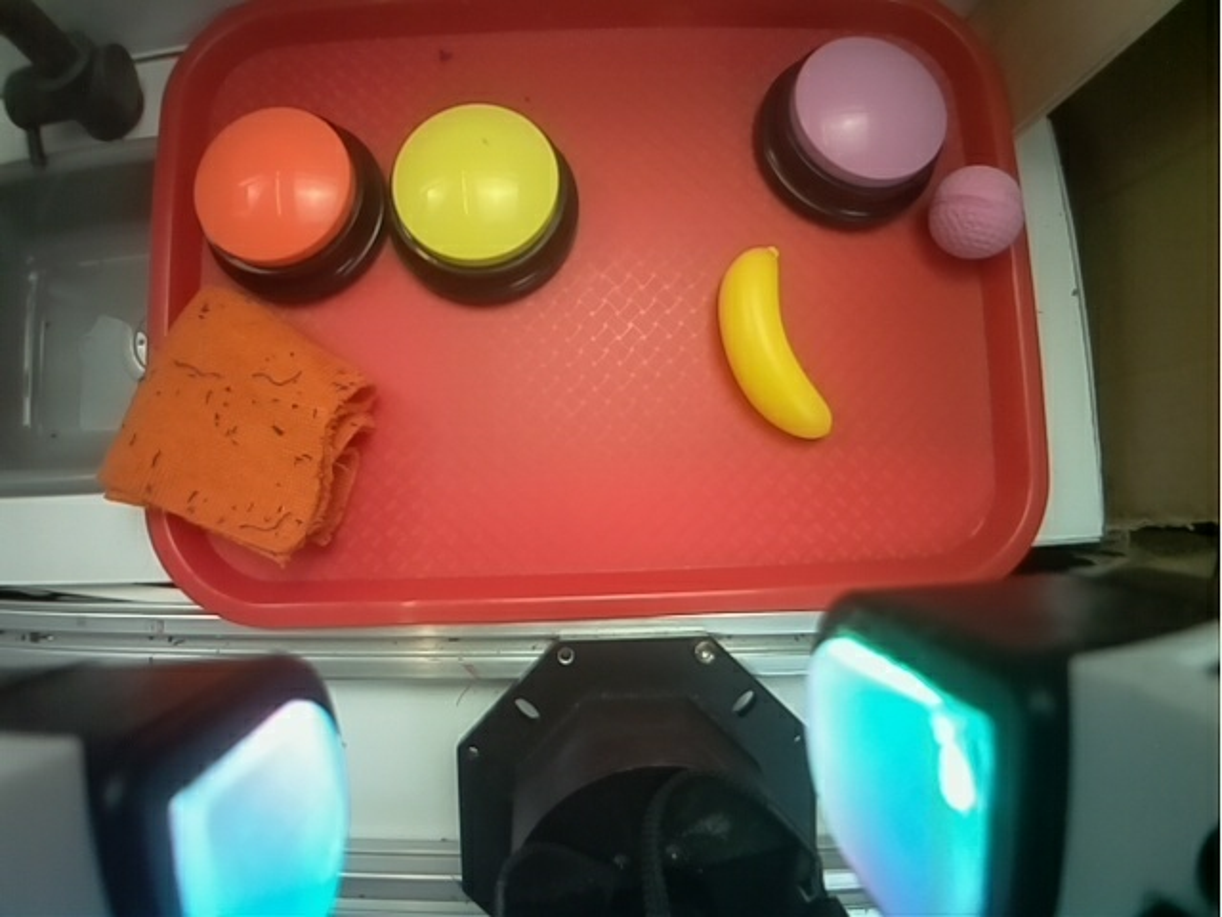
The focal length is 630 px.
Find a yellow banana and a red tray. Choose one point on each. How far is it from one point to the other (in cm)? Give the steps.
Yellow banana: at (768, 344), depth ≈ 26.8 cm
Red tray: at (575, 518), depth ≈ 28.9 cm
Difference across the image ≈ 11.2 cm
Depth difference = 28.9 − 26.8 = 2.1 cm
Total distance = √(difference across the image² + depth difference²) = √(11.2² + 2.1²) = 11.4 cm
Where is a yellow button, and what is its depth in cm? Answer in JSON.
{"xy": [480, 188], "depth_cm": 25.8}
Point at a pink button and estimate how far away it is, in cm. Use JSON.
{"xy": [869, 113], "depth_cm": 26.2}
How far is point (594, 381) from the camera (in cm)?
29.1
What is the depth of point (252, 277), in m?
0.28
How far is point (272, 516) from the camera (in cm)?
26.0
